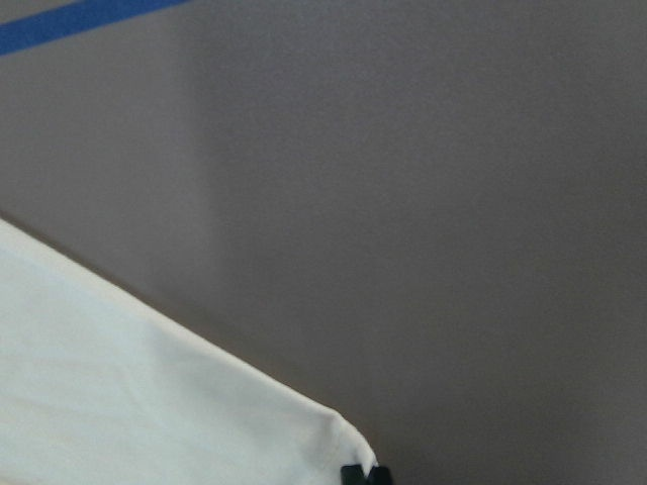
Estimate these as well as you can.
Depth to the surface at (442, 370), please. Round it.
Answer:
The distance from the camera to the surface at (442, 370) comes out to 0.16 metres.
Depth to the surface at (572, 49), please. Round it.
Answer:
The distance from the camera to the surface at (572, 49) comes out to 0.14 metres.
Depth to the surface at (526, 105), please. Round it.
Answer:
The distance from the camera to the surface at (526, 105) comes out to 0.15 metres.
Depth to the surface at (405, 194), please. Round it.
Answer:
The distance from the camera to the surface at (405, 194) comes out to 0.15 metres.
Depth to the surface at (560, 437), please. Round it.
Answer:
The distance from the camera to the surface at (560, 437) comes out to 0.16 metres.
